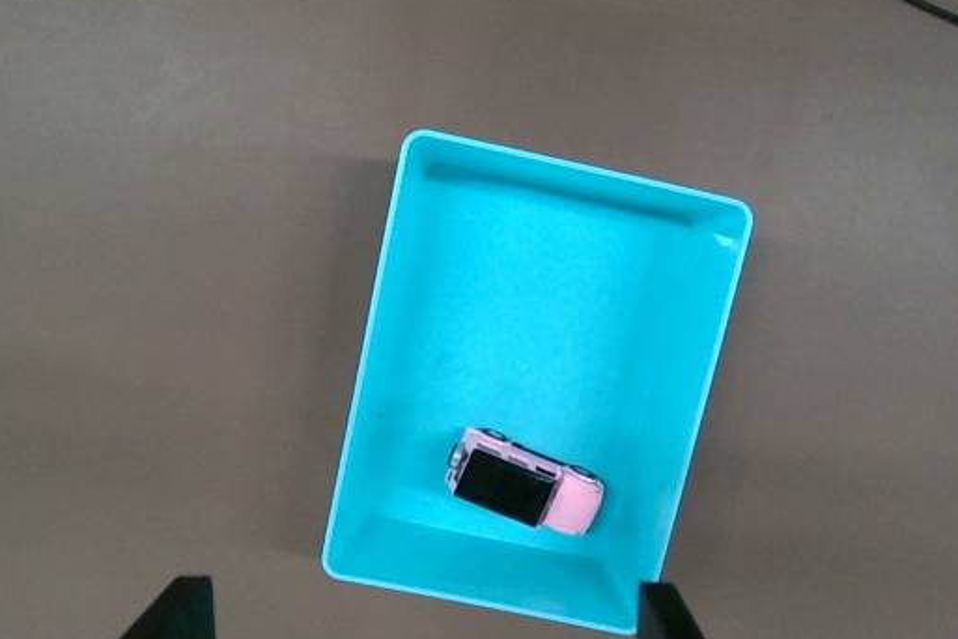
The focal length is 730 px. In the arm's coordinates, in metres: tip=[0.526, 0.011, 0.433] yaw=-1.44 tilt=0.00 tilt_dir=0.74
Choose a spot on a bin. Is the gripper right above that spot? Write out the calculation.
Bin: pixel (436, 256)
Where the gripper would land: (461, 348)
Offset right in the picture: about -0.019 m
Offset up in the picture: about 0.074 m
Picture right, in the arm's axes = (cos(yaw), sin(yaw)) = (cos(-1.44), sin(-1.44)) = (0.130, -0.991)
Picture up, in the arm's axes = (-sin(yaw), cos(yaw)) = (0.991, 0.130)
Move = offset right * picture right + offset up * picture up = -0.019 * (0.130, -0.991) + 0.074 * (0.991, 0.130) = (0.071, 0.028) m
New position = tip + move = (0.526, 0.011) + (0.071, 0.028) = (0.597, 0.039) m
Length of the move = sqrt(0.071^2 + 0.028^2) = 0.076 m
Lined up (within 0.02 m)? 0.076 >= 0.02, so no
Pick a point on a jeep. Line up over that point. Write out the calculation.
Jeep: pixel (523, 482)
Where the gripper would land: (461, 348)
Offset right in the picture: about 0.047 m
Offset up in the picture: about -0.099 m
Picture right, in the arm's axes = (cos(yaw), sin(yaw)) = (cos(-1.44), sin(-1.44)) = (0.130, -0.991)
Picture up, in the arm's axes = (-sin(yaw), cos(yaw)) = (0.991, 0.130)
Move = offset right * picture right + offset up * picture up = 0.047 * (0.130, -0.991) + (-0.099) * (0.991, 0.130) = (-0.092, -0.059) m
New position = tip + move = (0.526, 0.011) + (-0.092, -0.059) = (0.434, -0.048) m
Length of the move = sqrt((-0.092)^2 + (-0.059)^2) = 0.109 m
Lined up already (within 0.02 m)? 0.109 >= 0.02, so no
